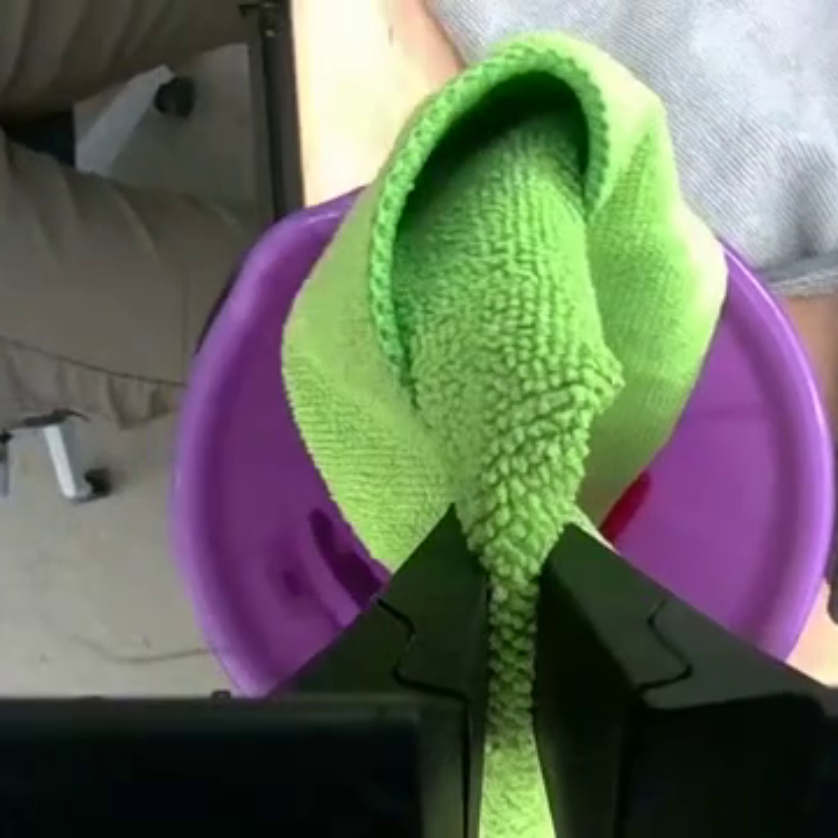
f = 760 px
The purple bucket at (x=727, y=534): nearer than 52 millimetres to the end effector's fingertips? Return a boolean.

False

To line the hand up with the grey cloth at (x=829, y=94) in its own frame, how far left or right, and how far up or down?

Right by 149 millimetres / up by 71 millimetres

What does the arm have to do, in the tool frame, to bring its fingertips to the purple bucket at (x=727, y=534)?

Right by 66 millimetres / down by 46 millimetres / forward by 85 millimetres

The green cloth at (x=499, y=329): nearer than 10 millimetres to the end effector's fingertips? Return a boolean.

False

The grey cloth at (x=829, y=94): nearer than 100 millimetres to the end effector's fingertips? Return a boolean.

False

